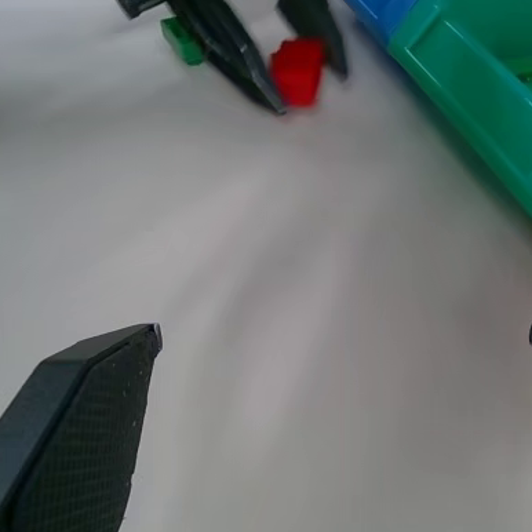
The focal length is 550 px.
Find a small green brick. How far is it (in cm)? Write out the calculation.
Pixel: (181, 39)
Opposite edges: (162, 19), (200, 62)
Span in pixels = sqrt((200 - 162)^2 + (62 - 19)^2) = 57 px
Physical span: about 3.0 cm
Depth = focal length * physical span / span in pixels = 550 * 3.0 / 57 = 28.9 cm
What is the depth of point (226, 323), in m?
0.194
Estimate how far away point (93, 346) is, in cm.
8.1
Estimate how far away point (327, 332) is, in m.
0.192
